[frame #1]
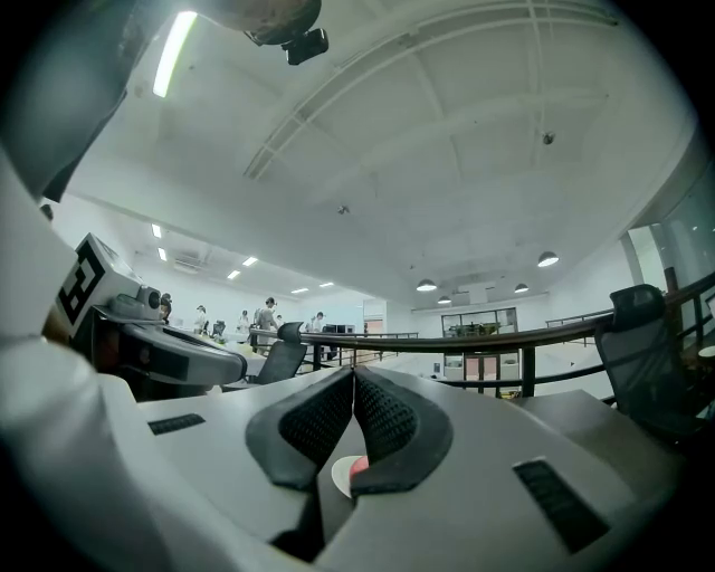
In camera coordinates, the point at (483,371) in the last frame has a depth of 19 feet.
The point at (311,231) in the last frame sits 11 feet from the camera.
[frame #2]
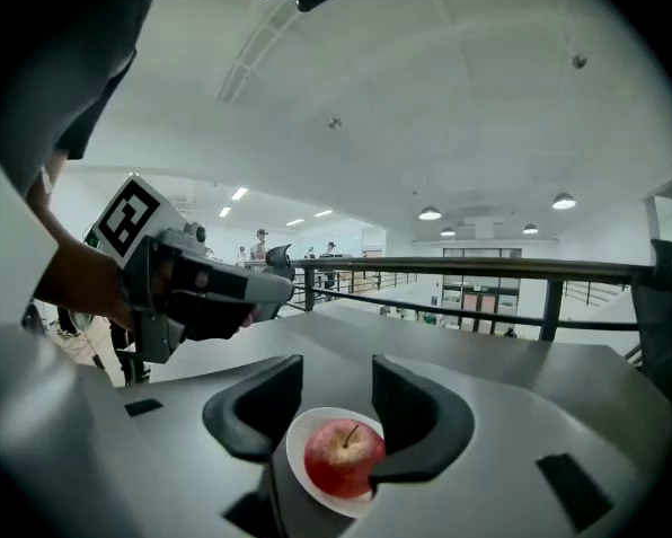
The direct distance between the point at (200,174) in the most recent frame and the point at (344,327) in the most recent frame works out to 9 feet.
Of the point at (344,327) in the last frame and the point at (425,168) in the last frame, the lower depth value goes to the point at (344,327) in the last frame.
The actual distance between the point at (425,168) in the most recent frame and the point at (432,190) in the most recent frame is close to 3 feet.
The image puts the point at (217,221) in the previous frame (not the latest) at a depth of 7 feet.
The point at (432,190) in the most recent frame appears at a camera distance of 14 feet.
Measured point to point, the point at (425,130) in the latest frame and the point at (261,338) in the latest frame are 13 feet apart.
